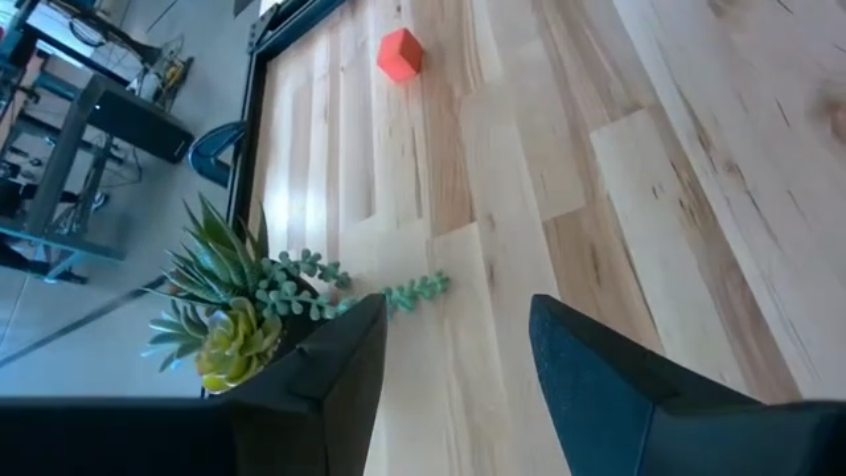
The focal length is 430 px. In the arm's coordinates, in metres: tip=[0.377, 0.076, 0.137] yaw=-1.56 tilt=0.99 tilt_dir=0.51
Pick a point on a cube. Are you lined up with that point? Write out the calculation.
Cube: at (401, 50)
Spot straight below the gripper: (618, 387)
Offset right in the picture ≈ -0.121 m
Offset up in the picture ≈ 0.298 m
Picture right, in the arm's axes = (cos(yaw), sin(yaw)) = (cos(-1.56), sin(-1.56)) = (0.011, -1.000)
Picture up, in the arm's axes = (-sin(yaw), cos(yaw)) = (1.000, 0.011)
Move = offset right × picture right + offset up × picture up = -0.121 × (0.011, -1.000) + 0.298 × (1.000, 0.011) = (0.297, 0.124) m
Goal = tip + move = (0.377, 0.076) + (0.297, 0.124) = (0.674, 0.200) m
Distance to move = √(0.297² + 0.124²) = 0.322 m
Lined up (within 0.02 m)? 0.322 ≥ 0.02, so no
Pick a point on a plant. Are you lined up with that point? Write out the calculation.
Plant: at (251, 290)
Spot straight below the gripper: (618, 387)
Offset right in the picture ≈ -0.214 m
Offset up in the picture ≈ 0.075 m
Picture right, in the arm's axes = (cos(yaw), sin(yaw)) = (cos(-1.56), sin(-1.56)) = (0.011, -1.000)
Picture up, in the arm's axes = (-sin(yaw), cos(yaw)) = (1.000, 0.011)
Move = offset right × picture right + offset up × picture up = -0.214 × (0.011, -1.000) + 0.075 × (1.000, 0.011) = (0.073, 0.215) m
Goal = tip + move = (0.377, 0.076) + (0.073, 0.215) = (0.450, 0.291) m
Distance to move = √(0.073² + 0.215²) = 0.227 m
Lined up (within 0.02 m)? 0.227 ≥ 0.02, so no
